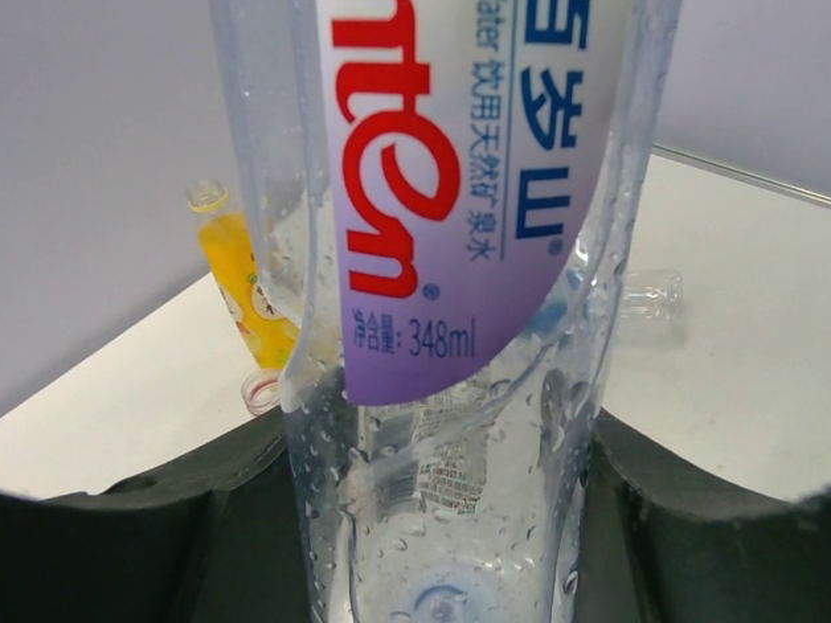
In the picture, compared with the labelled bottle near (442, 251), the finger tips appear lower.
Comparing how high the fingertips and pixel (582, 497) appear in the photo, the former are higher.
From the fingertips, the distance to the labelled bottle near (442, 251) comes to 0.081 metres.
